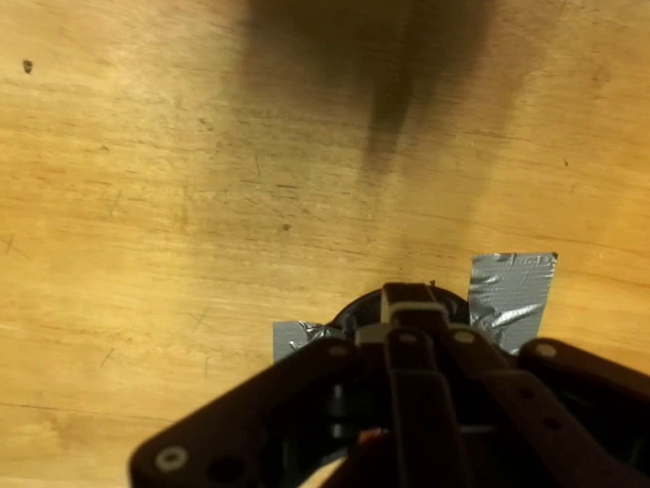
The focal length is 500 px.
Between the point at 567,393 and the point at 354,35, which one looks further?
the point at 354,35

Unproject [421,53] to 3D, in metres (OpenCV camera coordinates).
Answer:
(0.045, -0.089, 0.232)

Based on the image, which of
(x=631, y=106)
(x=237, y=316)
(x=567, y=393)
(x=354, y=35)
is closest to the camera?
(x=567, y=393)

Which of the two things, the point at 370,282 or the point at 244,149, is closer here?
the point at 244,149

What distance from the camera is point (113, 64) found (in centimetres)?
22.9

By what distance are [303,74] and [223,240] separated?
0.325 feet

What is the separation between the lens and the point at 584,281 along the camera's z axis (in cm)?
29.7

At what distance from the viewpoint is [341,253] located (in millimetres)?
282

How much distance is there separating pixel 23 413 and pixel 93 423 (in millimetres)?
46

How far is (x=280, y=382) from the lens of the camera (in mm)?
106

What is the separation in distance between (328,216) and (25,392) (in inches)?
9.28

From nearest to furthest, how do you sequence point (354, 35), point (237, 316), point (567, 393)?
point (567, 393) → point (354, 35) → point (237, 316)

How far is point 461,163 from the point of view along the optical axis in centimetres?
25.9

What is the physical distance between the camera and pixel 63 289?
28.7 centimetres

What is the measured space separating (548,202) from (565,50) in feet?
0.254

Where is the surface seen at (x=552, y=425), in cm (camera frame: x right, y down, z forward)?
(4.0, 3.2, 8.8)

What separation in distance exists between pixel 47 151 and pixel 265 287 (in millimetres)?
134

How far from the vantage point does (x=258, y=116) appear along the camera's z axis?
24.3 cm

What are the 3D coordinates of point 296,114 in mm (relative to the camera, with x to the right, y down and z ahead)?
(-14, -63, 243)

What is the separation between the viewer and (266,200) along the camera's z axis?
0.264 meters

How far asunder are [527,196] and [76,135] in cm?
23.4

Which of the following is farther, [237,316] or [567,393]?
[237,316]

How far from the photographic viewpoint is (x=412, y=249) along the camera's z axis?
28.2cm
